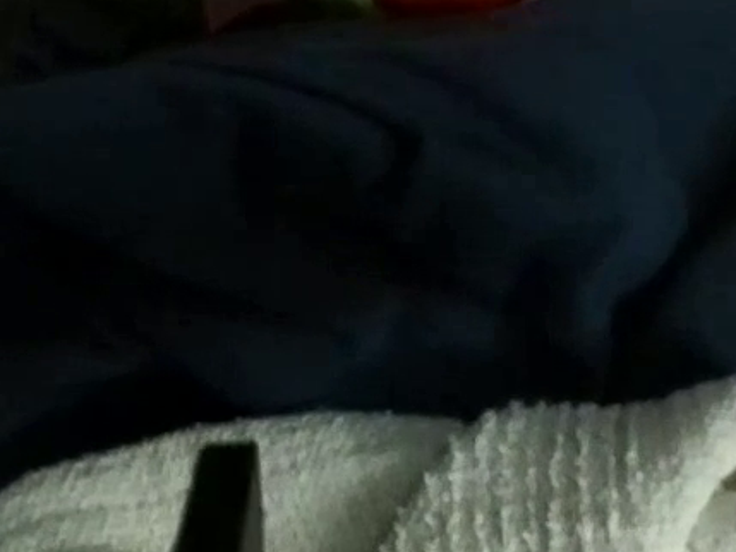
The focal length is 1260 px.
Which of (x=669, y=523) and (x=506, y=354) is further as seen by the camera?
(x=506, y=354)

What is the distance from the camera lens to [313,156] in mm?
208

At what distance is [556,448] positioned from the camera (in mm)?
207

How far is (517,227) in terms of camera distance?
21.1cm

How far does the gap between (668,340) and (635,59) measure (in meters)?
0.050

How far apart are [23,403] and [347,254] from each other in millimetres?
61

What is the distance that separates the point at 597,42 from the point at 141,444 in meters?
0.105

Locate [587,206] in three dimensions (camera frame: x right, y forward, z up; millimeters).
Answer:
(37, 213, 12)

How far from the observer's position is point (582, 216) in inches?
8.38

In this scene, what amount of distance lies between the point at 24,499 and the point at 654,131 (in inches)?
4.92

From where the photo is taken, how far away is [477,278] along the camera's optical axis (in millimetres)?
216

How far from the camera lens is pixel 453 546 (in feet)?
0.654

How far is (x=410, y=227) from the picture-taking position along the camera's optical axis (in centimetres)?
21.1

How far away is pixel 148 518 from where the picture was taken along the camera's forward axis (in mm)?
208

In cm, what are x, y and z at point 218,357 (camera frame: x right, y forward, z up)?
(-2.6, 21.7, -1.4)

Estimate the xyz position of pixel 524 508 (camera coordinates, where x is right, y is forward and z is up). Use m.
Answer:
(0.025, 0.200, -0.037)

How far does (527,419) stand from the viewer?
0.710ft

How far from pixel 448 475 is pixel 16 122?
9.0cm
